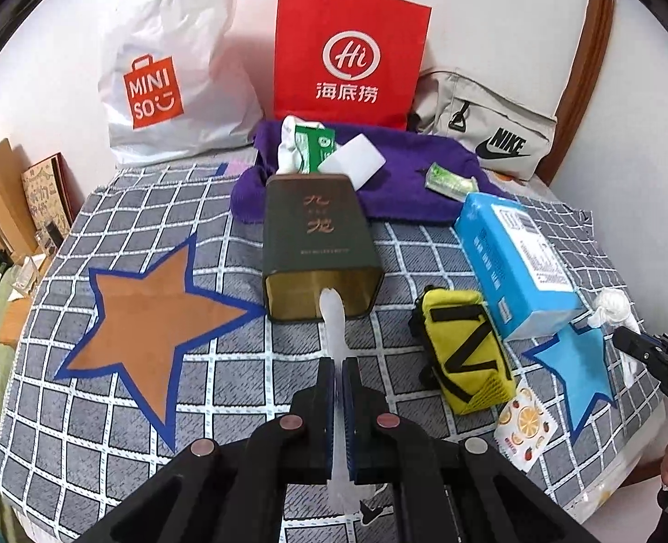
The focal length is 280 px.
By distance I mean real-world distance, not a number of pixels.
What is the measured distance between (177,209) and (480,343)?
1.109 ft

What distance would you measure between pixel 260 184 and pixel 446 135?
1.173 feet

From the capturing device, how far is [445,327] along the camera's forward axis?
0.203m

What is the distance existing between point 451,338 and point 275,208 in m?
0.167

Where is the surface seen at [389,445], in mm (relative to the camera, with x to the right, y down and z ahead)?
(15, 47, 65)

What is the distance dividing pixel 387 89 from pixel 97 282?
470 mm

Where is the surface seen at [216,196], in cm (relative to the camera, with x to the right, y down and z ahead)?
(-13.8, -9.0, 30.8)

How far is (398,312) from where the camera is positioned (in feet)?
0.763

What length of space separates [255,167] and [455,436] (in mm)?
316

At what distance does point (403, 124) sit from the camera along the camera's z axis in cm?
43.6

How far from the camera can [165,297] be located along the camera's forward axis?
0.212 meters

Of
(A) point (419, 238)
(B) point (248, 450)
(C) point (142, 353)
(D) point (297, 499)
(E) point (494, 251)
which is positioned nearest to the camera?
(B) point (248, 450)

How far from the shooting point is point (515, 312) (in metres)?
0.207

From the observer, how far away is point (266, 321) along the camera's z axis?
0.691 ft

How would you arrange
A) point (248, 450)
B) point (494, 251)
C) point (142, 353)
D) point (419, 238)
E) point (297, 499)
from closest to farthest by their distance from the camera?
point (248, 450) < point (297, 499) < point (142, 353) < point (494, 251) < point (419, 238)

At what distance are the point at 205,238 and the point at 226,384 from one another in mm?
150

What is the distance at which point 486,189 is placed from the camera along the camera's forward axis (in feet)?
1.209

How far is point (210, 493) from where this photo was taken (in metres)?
0.046

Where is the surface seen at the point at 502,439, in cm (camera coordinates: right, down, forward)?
(13.2, 12.8, 16.2)

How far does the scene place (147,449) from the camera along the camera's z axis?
132mm

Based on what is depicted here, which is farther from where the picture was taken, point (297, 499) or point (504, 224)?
point (504, 224)

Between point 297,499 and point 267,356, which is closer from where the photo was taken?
point 297,499

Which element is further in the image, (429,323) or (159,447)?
(429,323)
